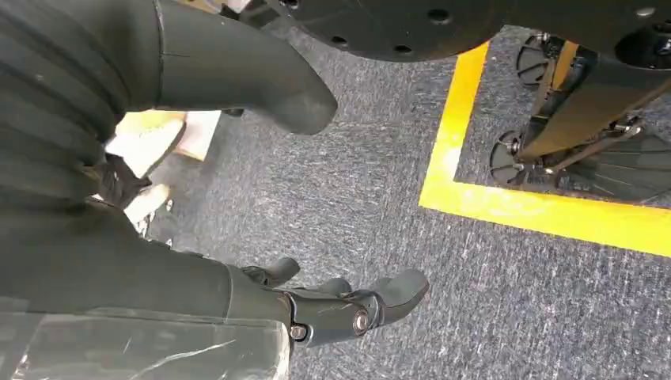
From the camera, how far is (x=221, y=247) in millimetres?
1099

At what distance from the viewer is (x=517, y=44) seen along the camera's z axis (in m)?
0.639

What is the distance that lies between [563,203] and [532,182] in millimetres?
54

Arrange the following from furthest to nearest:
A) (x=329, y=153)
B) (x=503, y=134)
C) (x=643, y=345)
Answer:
1. (x=329, y=153)
2. (x=503, y=134)
3. (x=643, y=345)

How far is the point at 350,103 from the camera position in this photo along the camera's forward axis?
890mm

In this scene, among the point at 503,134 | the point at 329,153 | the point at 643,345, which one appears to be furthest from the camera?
the point at 329,153

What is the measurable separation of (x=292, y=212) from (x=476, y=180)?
19.16 inches

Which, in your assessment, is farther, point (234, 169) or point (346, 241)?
point (234, 169)

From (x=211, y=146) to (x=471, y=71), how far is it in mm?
976

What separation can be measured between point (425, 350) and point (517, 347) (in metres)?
0.154

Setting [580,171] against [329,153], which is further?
[329,153]

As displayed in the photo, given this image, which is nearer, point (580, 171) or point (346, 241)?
point (580, 171)

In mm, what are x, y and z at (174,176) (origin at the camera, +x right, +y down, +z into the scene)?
(-688, -70, 1456)

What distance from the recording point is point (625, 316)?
17.83 inches

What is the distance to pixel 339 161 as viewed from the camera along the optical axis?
0.861 m

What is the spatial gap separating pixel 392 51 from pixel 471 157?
528 mm

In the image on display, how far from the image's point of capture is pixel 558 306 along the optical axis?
501mm

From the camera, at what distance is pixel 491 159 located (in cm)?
61.3

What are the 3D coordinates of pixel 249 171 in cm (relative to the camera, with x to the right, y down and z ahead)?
(-27.9, -6.9, 110.9)

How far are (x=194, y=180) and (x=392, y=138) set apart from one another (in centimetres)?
88.4

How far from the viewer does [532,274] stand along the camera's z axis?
53.3 cm

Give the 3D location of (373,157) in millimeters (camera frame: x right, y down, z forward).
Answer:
(86, -82, 798)

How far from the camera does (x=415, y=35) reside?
0.494ft
